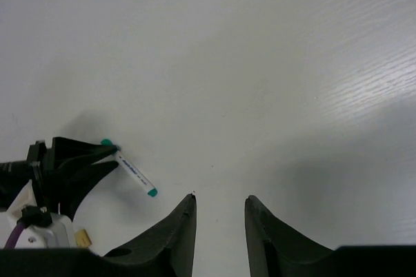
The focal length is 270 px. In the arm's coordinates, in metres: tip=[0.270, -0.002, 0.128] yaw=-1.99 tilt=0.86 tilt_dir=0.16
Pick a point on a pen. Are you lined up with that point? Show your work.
Pen: pixel (135, 174)
Where the gripper would land if lowered vertically: (299, 160)
Offset right in the image ≈ -0.234 m
Offset up in the image ≈ -0.040 m
Image right, in the arm's axes = (cos(yaw), sin(yaw)) = (cos(-1.99), sin(-1.99)) = (-0.407, -0.913)
Image up, in the arm's axes = (-sin(yaw), cos(yaw)) = (0.913, -0.407)
Move = offset right × image right + offset up × image up = -0.234 × (-0.407, -0.913) + (-0.040) × (0.913, -0.407) = (0.059, 0.230) m
New position = tip + move = (0.270, -0.002) + (0.059, 0.230) = (0.329, 0.228) m
Length of the move = √(0.059² + 0.230²) = 0.237 m
Lined up (within 0.02 m)? 0.237 ≥ 0.02, so no
